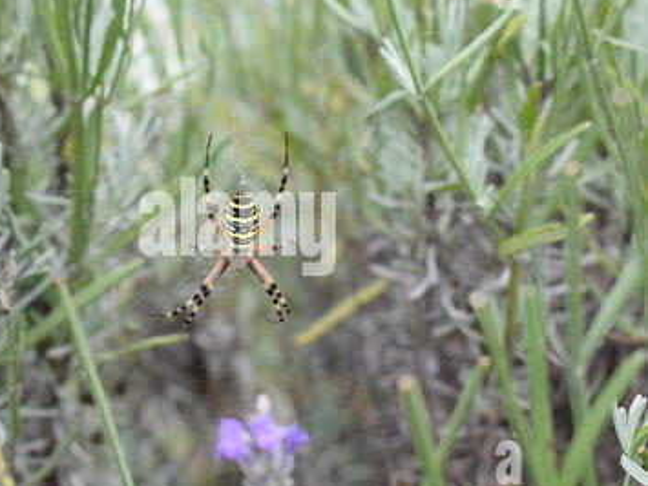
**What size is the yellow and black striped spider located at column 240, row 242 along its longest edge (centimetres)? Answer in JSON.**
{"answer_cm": 4.4}

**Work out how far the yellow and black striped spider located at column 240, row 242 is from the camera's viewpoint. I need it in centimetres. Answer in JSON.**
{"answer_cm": 31.8}

